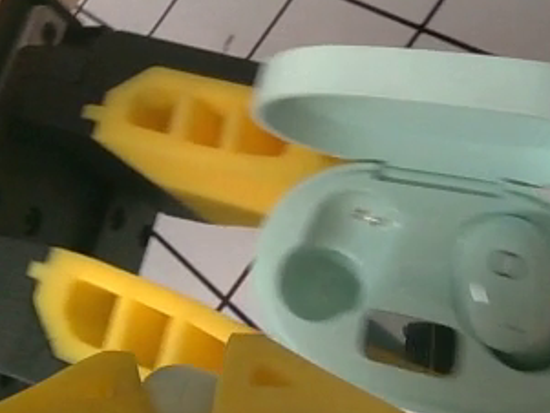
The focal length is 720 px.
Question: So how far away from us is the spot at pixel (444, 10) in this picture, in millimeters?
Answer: 436 mm, roughly.

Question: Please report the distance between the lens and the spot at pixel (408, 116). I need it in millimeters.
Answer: The depth is 108 mm.

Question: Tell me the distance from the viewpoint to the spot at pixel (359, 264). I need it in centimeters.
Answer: The depth is 13.4 cm.

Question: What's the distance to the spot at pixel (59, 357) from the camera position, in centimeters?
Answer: Roughly 13.9 cm.

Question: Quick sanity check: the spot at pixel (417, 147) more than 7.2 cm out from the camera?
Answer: Yes

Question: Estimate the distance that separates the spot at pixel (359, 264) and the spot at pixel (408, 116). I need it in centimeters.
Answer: Estimated: 3.5 cm.

